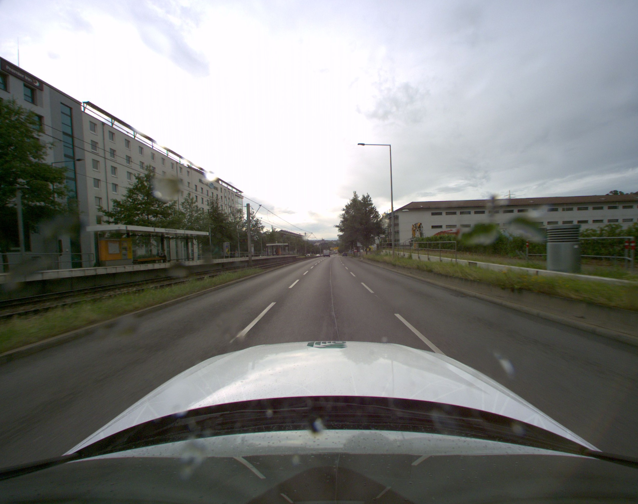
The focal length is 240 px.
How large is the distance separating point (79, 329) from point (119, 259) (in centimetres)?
1589

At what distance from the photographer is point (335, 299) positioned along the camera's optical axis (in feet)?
25.9

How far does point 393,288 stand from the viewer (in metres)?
10.1

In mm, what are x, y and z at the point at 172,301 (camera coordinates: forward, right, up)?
(7364, -4648, -1535)

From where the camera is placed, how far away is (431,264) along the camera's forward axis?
46.7ft

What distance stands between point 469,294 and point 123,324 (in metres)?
9.97

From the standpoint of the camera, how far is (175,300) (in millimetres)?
7455

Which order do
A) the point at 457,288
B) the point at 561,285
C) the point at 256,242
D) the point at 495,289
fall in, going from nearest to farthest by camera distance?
the point at 561,285 < the point at 495,289 < the point at 457,288 < the point at 256,242

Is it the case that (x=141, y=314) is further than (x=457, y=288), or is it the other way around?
(x=457, y=288)

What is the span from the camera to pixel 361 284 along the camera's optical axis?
37.4ft

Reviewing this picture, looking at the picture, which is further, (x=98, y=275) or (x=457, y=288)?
(x=98, y=275)

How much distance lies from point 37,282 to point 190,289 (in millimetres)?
8803

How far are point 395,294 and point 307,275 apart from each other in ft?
28.6

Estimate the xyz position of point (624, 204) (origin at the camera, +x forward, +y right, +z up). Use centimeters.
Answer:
(6016, 7585, 1151)

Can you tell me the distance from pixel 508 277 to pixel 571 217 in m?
78.0

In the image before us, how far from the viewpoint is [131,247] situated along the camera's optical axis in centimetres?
1810

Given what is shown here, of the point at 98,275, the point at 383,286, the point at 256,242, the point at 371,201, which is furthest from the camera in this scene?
the point at 256,242

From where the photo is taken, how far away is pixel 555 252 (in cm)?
795

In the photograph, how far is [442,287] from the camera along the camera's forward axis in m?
10.1

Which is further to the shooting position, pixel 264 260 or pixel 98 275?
pixel 264 260

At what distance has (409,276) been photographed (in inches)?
564

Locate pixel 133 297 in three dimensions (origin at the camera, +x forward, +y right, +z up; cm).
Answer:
(650, -517, -127)

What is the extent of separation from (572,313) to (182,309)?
31.3 feet
